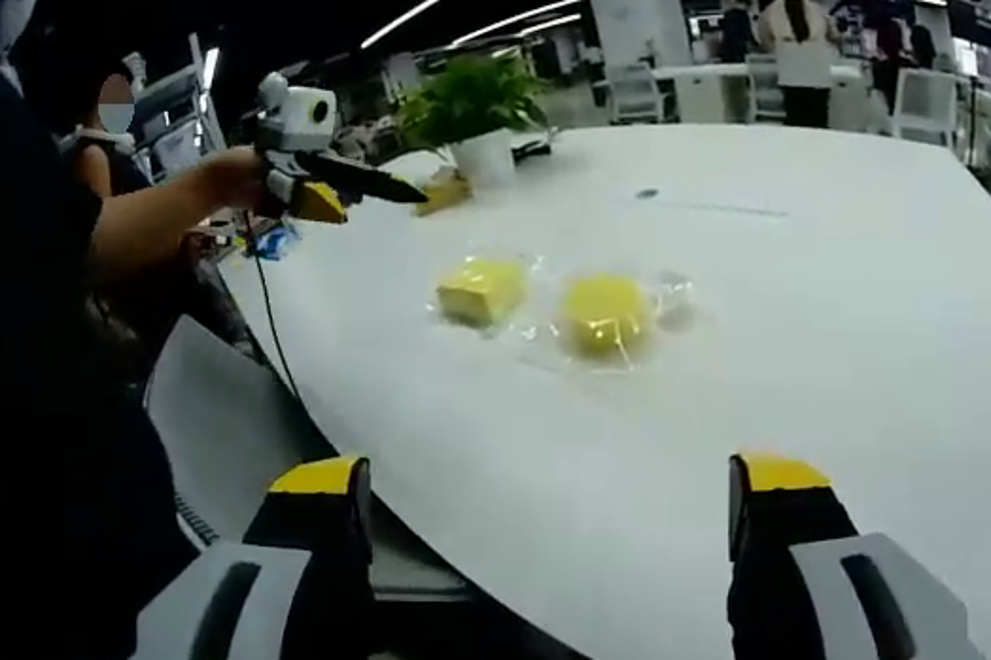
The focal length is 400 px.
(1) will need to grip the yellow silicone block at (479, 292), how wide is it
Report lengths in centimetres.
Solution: 10.4
